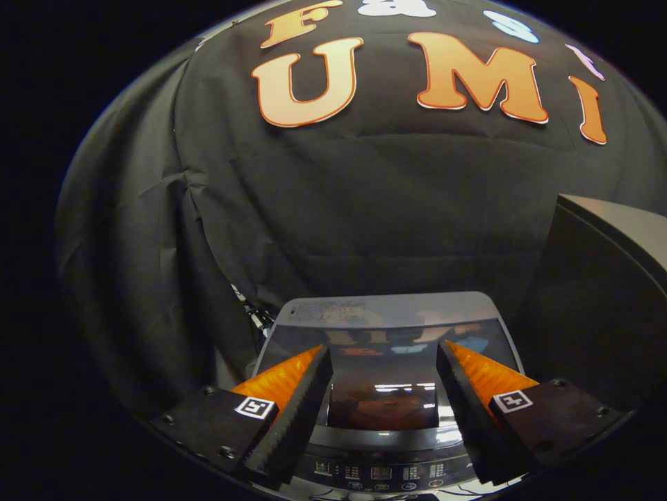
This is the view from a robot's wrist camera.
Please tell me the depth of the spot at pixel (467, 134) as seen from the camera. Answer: It's roughly 0.383 m from the lens.
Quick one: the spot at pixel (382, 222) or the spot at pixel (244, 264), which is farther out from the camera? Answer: I think the spot at pixel (244, 264).
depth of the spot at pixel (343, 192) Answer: About 0.563 m.
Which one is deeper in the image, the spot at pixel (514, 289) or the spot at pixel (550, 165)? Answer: The spot at pixel (514, 289) lies farther out.
